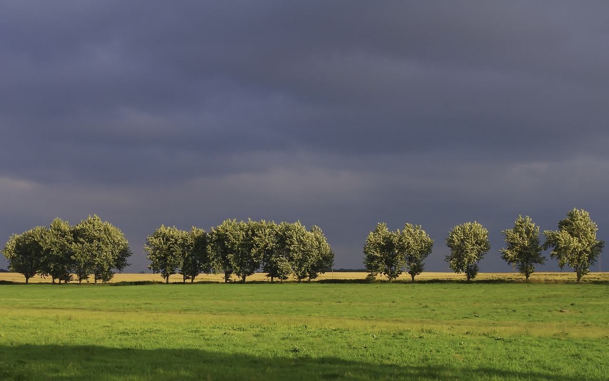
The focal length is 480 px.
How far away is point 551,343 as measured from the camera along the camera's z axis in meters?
30.6

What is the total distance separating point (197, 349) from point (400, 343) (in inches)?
477

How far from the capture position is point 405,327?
1533 inches

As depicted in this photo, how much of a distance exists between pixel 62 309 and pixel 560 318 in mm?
60532

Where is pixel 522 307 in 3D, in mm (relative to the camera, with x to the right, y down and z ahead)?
(30832, 16509, 67312)

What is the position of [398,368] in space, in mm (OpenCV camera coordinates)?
(4153, 7874, 21047)

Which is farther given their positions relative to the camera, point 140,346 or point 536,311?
point 536,311

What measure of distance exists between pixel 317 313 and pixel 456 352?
32926 millimetres

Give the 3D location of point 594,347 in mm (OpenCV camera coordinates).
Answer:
(17515, 9513, 28812)

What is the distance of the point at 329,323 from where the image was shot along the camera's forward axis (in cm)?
4144

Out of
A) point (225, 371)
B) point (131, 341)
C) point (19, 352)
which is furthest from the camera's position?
point (131, 341)

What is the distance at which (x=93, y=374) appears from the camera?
19203 mm

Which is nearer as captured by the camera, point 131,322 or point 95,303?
point 131,322

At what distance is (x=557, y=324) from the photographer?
44.6 metres

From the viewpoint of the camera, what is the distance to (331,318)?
159 feet

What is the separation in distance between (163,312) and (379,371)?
43.8 meters

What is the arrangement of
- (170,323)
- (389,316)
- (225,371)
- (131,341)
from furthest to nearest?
1. (389,316)
2. (170,323)
3. (131,341)
4. (225,371)

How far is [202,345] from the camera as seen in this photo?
2788 cm

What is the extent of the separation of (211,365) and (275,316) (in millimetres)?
28676

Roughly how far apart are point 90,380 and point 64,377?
1.44 metres

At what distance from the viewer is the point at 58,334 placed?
107 feet

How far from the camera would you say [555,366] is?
73.8 ft

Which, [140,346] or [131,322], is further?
[131,322]
